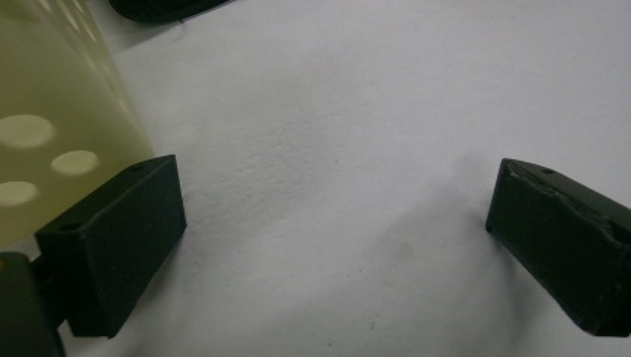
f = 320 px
Input: Quick sanity check: the surface at [539, 150] more than 70 mm out from the camera? Yes or no?
Output: Yes.
Input: please estimate depth for the basket wall at [46, 112]
Output: From the lens, the basket wall at [46, 112] is about 65 mm away.
Input: Who's closer to the camera, the surface at [286, 338] or the surface at [380, 145]?
Output: Looking at the surface at [286, 338] and the surface at [380, 145], what sits nearer the lens is the surface at [286, 338].
Input: Check whether the distance from the camera to the surface at [410, 336] exceeds 200 mm. Yes or no?
Output: No.
Input: depth from camera for the surface at [9, 180]
Output: In this image, the depth of the surface at [9, 180] is roughly 72 mm.
